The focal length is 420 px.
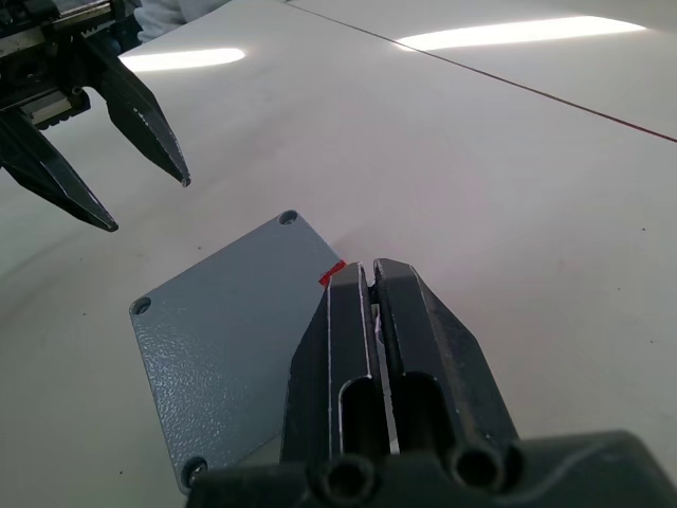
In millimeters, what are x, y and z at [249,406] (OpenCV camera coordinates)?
(-26, 43, 115)

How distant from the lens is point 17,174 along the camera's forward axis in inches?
5.58

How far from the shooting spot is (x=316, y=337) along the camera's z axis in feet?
0.239

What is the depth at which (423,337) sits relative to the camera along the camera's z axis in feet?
0.222

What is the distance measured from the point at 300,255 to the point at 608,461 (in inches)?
4.37

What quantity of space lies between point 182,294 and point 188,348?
0.076 feet

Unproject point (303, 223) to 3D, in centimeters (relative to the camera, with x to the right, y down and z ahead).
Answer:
(-1.4, -1.1, 15.5)

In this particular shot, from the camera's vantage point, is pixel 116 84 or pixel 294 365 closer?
pixel 294 365

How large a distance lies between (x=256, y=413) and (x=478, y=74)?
0.285 meters

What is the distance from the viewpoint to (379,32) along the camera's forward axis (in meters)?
0.390

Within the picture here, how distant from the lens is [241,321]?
5.28 inches

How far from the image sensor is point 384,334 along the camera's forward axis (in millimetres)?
74

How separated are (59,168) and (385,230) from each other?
0.147 metres

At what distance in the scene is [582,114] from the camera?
245mm

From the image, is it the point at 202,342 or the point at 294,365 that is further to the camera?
the point at 202,342

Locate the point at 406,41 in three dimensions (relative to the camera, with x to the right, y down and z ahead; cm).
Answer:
(6.0, -18.9, 36.3)

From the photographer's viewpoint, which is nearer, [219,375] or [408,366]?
[408,366]

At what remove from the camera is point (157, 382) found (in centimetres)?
12.5

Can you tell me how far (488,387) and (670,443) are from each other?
117 millimetres

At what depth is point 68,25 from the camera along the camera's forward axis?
15.6 centimetres

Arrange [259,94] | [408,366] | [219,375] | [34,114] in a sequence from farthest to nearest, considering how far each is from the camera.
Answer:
1. [259,94]
2. [34,114]
3. [219,375]
4. [408,366]

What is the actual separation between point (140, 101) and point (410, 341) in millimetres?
152

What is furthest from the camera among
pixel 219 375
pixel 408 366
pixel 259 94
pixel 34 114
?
pixel 259 94
